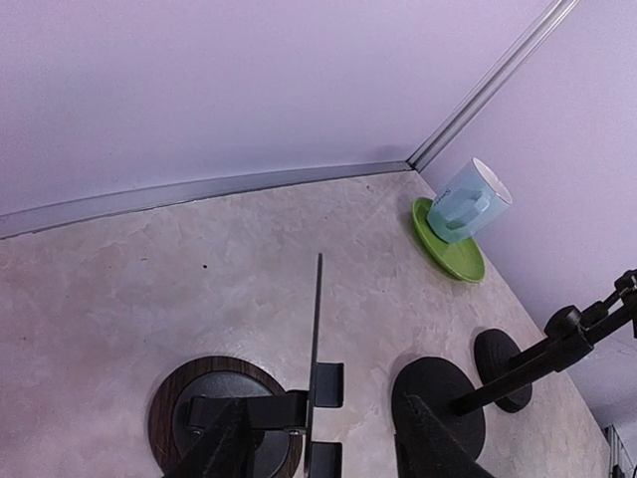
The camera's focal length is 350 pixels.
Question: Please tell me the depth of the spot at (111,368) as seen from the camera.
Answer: 16.4 centimeters

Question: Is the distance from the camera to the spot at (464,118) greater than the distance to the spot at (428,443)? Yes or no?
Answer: yes

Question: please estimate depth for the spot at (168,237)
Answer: 24.2 centimeters

